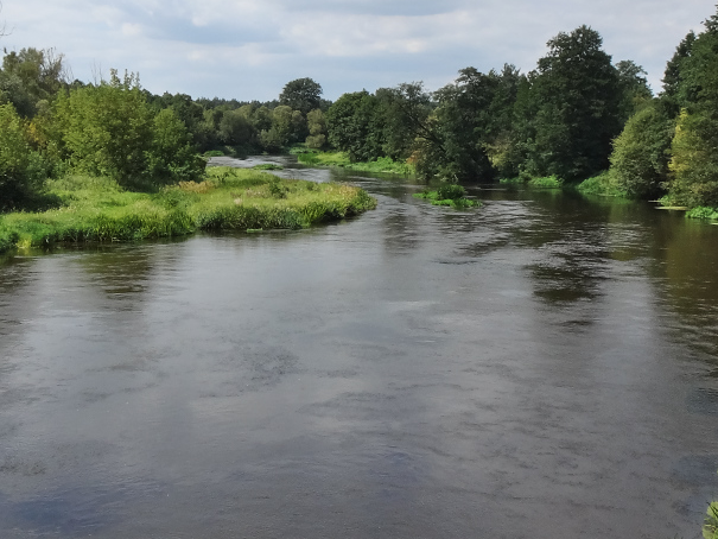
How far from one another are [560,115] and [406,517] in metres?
67.5

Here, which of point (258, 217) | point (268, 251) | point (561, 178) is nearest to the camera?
point (268, 251)

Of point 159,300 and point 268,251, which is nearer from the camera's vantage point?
point 159,300

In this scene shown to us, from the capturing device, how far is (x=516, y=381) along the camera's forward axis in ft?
49.3

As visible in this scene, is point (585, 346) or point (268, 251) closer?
point (585, 346)

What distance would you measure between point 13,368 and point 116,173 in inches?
1300

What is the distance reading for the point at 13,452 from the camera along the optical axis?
457 inches

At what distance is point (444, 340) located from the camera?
18.2 meters

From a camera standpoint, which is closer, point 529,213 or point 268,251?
point 268,251

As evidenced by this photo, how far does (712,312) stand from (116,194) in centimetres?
3146

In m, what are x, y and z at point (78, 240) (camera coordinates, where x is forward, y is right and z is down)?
(33.54, -11.34, -1.14)

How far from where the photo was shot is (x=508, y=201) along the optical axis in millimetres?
58597

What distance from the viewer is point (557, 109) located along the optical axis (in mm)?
73431

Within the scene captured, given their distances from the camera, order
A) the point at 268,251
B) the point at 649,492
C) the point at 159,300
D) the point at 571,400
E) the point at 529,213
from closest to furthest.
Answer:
the point at 649,492
the point at 571,400
the point at 159,300
the point at 268,251
the point at 529,213

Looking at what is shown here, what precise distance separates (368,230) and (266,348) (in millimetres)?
21585

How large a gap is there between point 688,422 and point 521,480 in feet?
12.4

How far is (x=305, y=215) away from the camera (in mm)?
40958

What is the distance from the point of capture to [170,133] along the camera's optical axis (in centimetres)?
5030

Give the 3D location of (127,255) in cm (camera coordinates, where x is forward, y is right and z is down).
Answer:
(3020, -845, -46)

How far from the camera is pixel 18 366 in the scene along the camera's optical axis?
15884 mm

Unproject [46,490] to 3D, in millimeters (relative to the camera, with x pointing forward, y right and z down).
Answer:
(10395, -4017, 2850)

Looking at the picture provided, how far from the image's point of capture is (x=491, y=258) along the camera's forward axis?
30.5 meters

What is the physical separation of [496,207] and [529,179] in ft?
90.9
